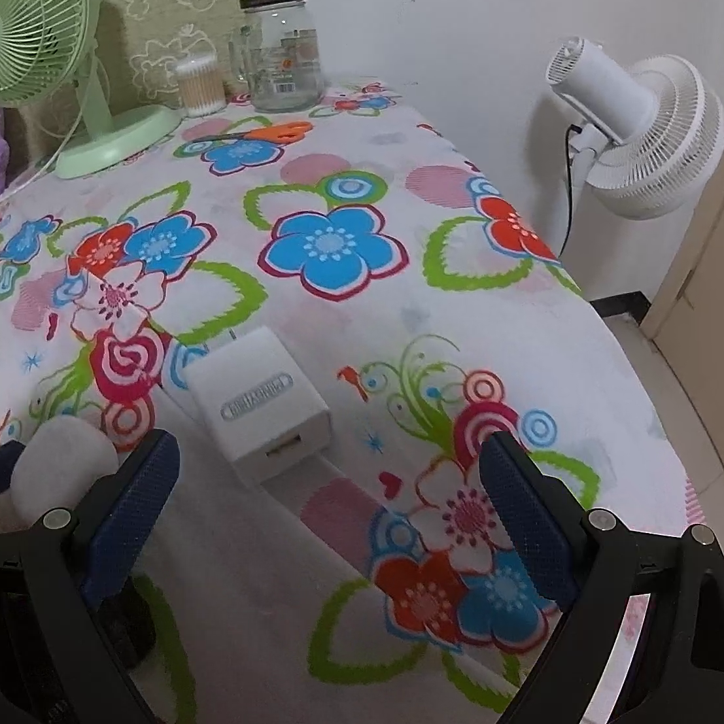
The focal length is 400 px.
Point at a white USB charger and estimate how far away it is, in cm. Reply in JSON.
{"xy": [260, 410], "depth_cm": 12.8}
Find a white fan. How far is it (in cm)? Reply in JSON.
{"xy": [639, 132], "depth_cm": 38.2}
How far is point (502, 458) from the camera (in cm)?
9.6
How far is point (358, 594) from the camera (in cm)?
10.5
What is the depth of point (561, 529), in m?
0.064
